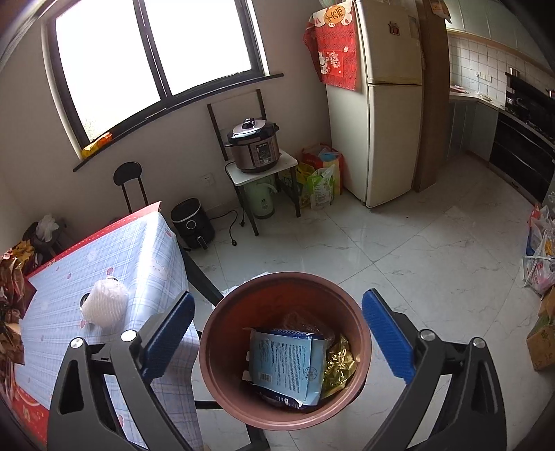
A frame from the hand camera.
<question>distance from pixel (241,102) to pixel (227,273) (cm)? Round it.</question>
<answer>111</answer>
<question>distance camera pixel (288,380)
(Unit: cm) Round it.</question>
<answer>28</answer>
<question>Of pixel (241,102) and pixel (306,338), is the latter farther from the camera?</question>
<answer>No</answer>
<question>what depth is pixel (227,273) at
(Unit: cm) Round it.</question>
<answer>128</answer>
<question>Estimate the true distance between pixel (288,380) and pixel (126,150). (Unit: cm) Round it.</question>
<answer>148</answer>
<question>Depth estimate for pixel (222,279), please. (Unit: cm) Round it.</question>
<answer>125</answer>
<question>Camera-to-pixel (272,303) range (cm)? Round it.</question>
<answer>38</answer>
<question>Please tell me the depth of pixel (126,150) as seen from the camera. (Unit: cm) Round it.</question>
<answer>107</answer>
